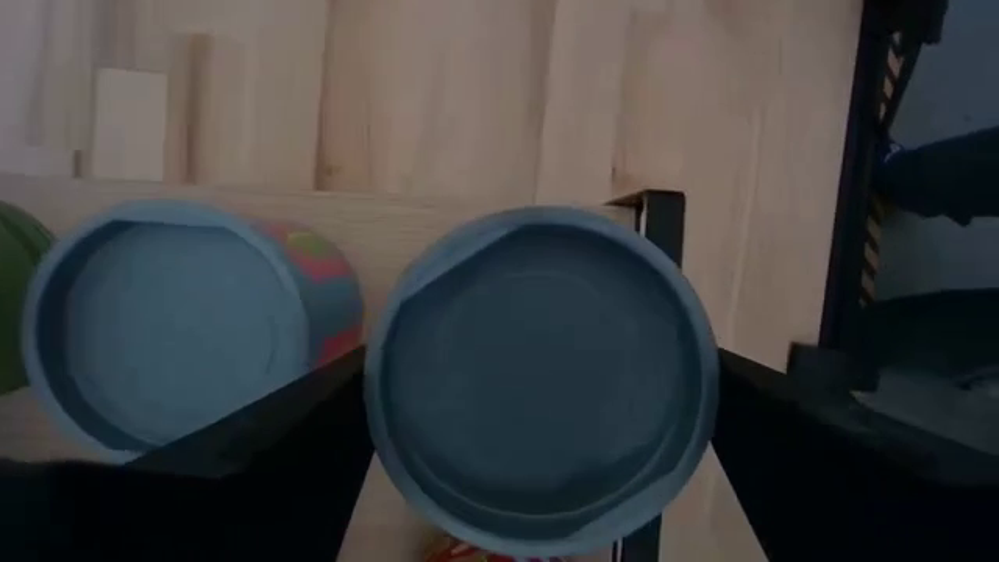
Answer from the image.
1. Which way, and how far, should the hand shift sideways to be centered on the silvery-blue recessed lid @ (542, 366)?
Left 2mm
